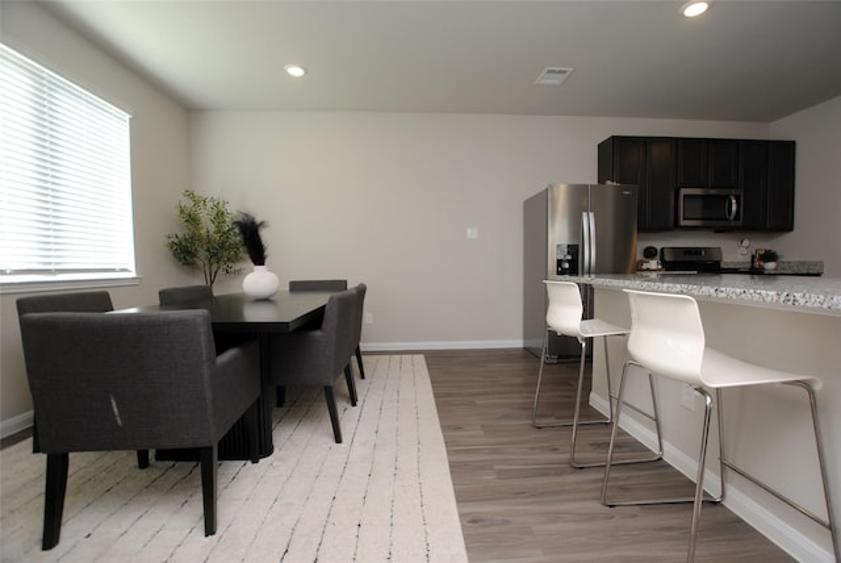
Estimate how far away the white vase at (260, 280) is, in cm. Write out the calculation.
Endpoints: (242, 282), (279, 282)
True size ~ 24.5 cm
Size in the image = 279 - 242 = 37 px
Focal length ~ 340 px
Distance = focal length * true size / size in the image = 340 * 24.5 / 37 = 225.1 cm
